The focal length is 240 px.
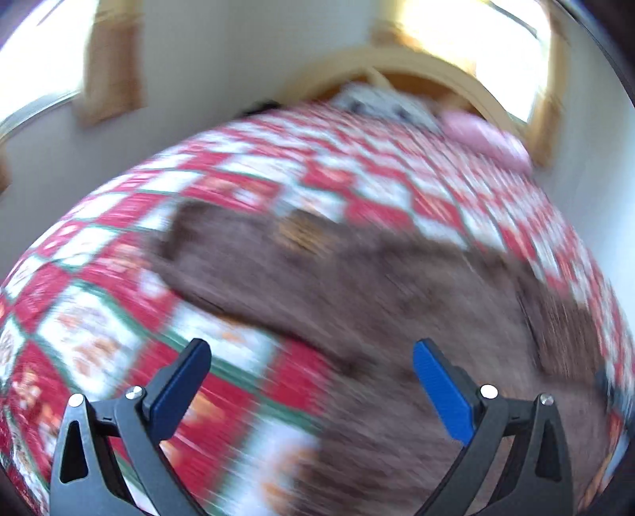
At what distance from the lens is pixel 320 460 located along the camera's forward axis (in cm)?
11.2

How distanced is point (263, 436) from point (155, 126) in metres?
1.572

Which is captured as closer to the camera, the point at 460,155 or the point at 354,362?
the point at 354,362

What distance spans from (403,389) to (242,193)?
0.316m

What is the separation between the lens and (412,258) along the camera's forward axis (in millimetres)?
246

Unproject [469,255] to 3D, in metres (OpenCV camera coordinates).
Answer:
(0.203, -0.019, 0.261)

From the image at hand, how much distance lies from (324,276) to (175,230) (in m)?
0.168

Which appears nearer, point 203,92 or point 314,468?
point 314,468

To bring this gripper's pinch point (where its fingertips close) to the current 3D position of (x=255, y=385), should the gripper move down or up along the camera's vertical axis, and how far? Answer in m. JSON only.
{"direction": "down", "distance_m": 0.042}

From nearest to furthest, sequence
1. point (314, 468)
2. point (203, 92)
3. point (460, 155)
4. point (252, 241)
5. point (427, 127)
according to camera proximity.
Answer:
point (314, 468) < point (252, 241) < point (460, 155) < point (427, 127) < point (203, 92)

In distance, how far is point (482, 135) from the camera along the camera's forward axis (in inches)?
36.57

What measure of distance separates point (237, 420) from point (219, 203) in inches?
10.75

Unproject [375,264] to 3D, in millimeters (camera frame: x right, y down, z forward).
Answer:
(65, -5, 237)

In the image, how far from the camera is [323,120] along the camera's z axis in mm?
859

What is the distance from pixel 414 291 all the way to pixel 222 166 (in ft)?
1.288

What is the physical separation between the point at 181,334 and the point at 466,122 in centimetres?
156.2

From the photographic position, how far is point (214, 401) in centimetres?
13.4

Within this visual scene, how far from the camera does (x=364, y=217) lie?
12.19 inches

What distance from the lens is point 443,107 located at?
1.166 meters

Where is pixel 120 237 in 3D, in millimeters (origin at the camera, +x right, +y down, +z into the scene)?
(-241, -41, 237)

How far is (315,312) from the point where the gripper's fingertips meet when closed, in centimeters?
6.3

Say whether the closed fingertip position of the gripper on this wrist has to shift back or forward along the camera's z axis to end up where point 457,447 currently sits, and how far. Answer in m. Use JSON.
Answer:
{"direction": "back", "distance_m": 0.019}

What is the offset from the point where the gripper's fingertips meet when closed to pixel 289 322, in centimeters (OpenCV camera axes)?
(-1.5, 0.5, 5.2)

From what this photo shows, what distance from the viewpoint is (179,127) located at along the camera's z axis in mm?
1218

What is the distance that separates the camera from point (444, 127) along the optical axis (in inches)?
41.13

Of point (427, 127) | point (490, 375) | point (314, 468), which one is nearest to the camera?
point (314, 468)

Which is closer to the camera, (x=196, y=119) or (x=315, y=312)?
(x=315, y=312)
